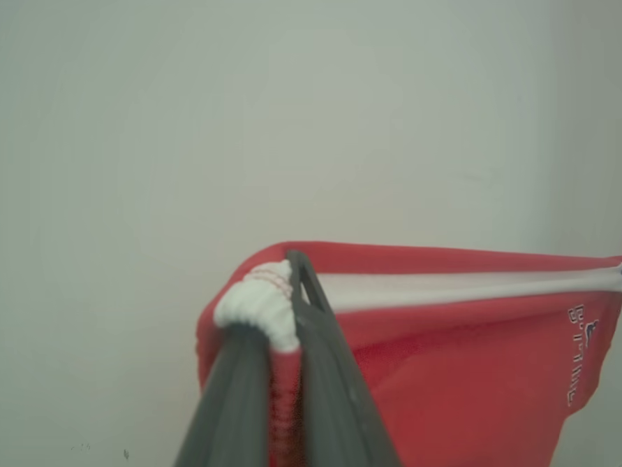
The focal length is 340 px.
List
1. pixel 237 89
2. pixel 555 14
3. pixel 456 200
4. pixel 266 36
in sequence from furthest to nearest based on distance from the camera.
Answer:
pixel 555 14 > pixel 456 200 > pixel 266 36 > pixel 237 89

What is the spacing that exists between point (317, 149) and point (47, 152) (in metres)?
0.204

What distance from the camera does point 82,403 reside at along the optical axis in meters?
0.220

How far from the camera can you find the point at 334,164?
0.309m

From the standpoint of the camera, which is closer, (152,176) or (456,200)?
(152,176)

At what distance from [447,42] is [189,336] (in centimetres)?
46.5

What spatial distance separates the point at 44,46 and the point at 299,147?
0.192 meters

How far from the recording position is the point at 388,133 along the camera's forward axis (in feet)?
1.109

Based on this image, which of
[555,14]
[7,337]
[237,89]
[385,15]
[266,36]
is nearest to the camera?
[7,337]

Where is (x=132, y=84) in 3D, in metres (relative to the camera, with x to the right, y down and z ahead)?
(-0.122, -0.103, 0.217)

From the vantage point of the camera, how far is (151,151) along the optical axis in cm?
22.9

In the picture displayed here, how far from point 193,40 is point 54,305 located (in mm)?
212

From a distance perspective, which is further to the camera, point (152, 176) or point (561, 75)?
point (561, 75)

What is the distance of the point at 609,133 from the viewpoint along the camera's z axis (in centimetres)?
64.6

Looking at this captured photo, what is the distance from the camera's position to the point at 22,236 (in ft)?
0.634

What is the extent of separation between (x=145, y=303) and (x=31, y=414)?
10.4cm

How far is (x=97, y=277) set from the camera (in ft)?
0.719

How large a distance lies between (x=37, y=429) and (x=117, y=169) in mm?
187

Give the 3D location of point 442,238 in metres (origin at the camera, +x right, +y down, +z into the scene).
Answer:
(0.145, 0.006, 0.398)

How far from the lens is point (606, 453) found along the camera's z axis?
743mm

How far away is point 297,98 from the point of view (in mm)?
282

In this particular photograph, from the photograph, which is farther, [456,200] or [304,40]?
[456,200]

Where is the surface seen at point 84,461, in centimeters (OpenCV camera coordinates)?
(-16.2, 16.5, 22.3)
